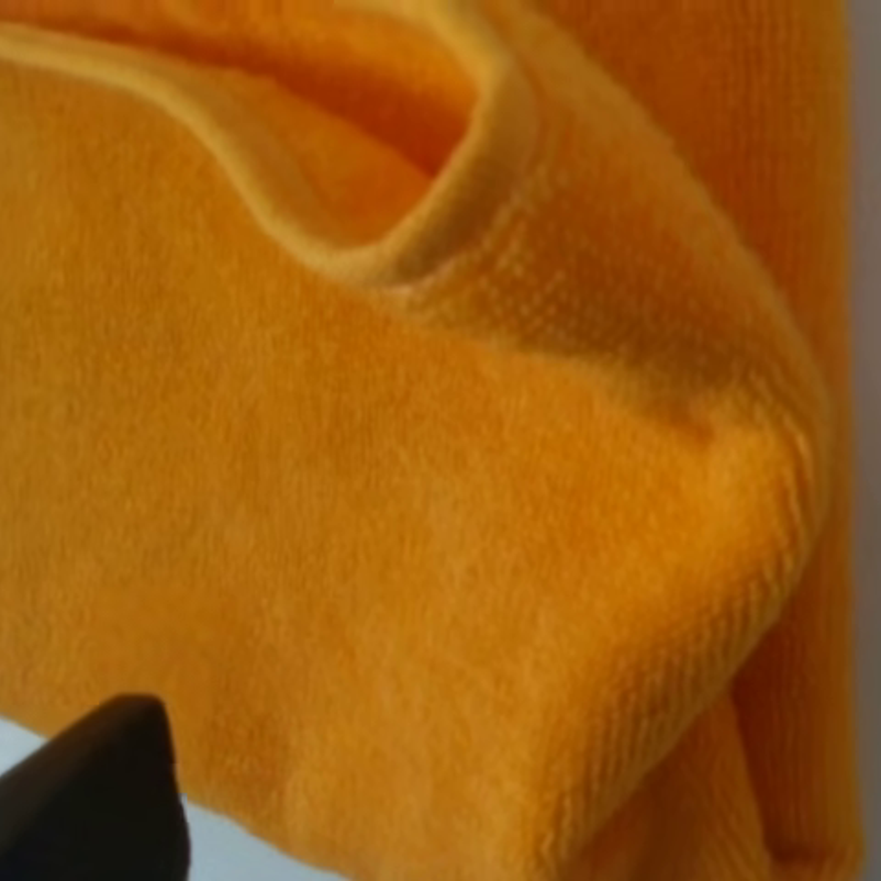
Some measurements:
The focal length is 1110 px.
1. offset fingertips→the towel at 415,421, gripper frame, all three axes
Answer in a sentence.
The gripper-frame move from the fingertips to the towel at 415,421 is 2.4 cm to the left, 1.3 cm up and 5.5 cm forward.
